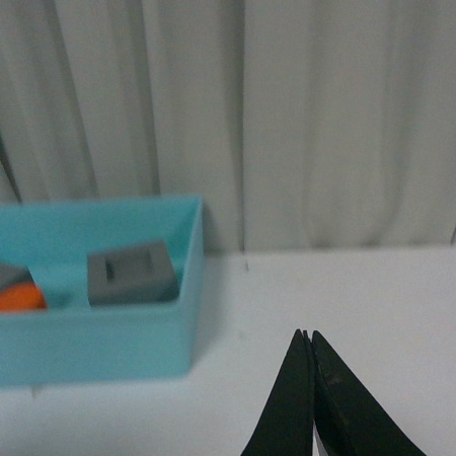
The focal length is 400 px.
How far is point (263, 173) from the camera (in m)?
0.534
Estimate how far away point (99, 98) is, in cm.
47.4
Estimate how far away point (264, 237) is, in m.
0.599
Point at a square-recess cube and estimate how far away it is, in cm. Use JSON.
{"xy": [135, 274], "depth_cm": 44.8}
